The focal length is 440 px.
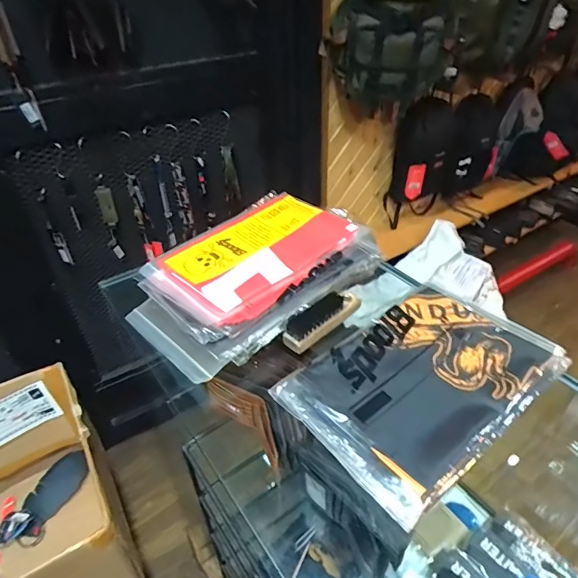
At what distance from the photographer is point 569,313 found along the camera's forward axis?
214.0 centimetres

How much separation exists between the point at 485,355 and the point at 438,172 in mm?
1306

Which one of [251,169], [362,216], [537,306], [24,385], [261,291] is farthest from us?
[537,306]

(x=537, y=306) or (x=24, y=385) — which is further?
(x=537, y=306)

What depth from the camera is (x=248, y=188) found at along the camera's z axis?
1453 millimetres

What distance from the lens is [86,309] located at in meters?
1.31

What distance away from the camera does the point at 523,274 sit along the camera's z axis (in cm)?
222.7

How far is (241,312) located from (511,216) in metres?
2.01

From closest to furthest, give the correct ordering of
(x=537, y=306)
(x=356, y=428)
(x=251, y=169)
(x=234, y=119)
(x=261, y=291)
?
(x=356, y=428) → (x=261, y=291) → (x=234, y=119) → (x=251, y=169) → (x=537, y=306)

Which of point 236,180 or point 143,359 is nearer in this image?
point 236,180

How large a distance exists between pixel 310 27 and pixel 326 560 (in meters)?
1.39

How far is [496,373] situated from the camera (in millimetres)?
496

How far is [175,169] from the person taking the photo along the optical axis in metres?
1.26

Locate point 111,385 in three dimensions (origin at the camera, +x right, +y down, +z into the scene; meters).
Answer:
(-0.648, 0.353, 1.601)

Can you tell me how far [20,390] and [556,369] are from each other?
1162mm

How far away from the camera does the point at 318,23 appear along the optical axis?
1350mm

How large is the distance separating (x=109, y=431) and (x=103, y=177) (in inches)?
41.25

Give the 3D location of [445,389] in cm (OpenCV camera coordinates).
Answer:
(17.4, 11.2, 48.8)

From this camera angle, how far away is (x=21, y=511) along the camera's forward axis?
1100mm

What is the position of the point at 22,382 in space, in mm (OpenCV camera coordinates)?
(-668, 235, 1098)

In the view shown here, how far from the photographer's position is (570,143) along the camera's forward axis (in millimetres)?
2067

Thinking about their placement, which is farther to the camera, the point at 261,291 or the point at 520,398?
the point at 261,291

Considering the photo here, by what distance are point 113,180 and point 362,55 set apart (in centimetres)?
74.5
